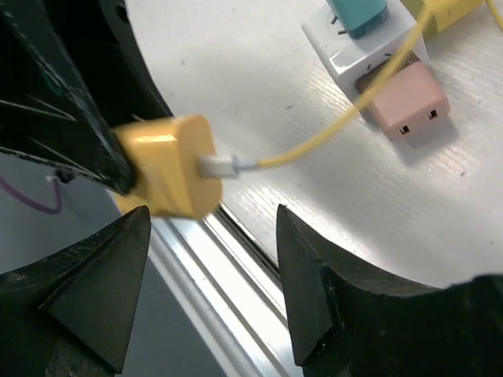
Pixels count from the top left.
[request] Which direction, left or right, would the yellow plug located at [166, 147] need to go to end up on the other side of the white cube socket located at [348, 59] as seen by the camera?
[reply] right
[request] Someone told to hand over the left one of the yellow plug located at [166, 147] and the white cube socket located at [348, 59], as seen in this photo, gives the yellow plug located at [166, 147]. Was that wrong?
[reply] no
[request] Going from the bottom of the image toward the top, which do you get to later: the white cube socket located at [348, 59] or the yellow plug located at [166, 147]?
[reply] the white cube socket
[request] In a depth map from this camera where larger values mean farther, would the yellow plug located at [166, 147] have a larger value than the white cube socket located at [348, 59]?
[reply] no
